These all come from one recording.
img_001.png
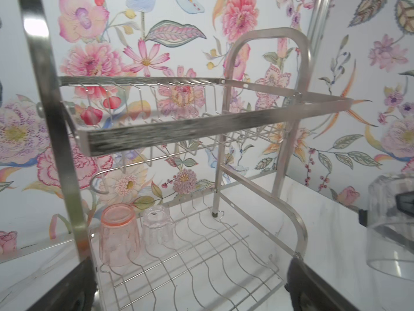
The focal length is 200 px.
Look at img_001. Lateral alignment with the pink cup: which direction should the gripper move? Left
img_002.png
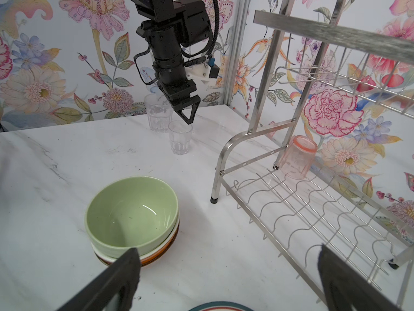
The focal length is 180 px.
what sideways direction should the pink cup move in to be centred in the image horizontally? Left
